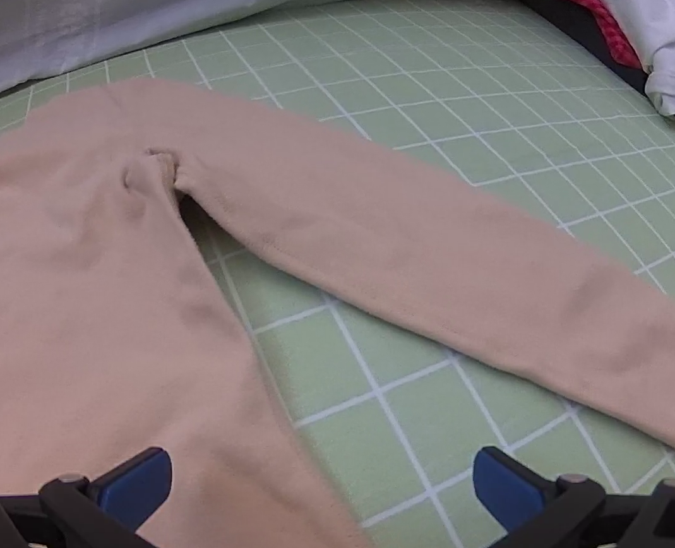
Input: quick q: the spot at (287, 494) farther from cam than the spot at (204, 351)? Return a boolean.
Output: False
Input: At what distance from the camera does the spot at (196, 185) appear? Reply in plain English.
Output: 22.6 cm or so.
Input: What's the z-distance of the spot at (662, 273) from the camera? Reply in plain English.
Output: Its depth is about 24.7 cm.
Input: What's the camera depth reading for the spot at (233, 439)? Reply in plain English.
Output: That's 17.1 cm.
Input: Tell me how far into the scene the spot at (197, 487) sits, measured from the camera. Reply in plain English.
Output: It's roughly 15.8 cm from the lens.
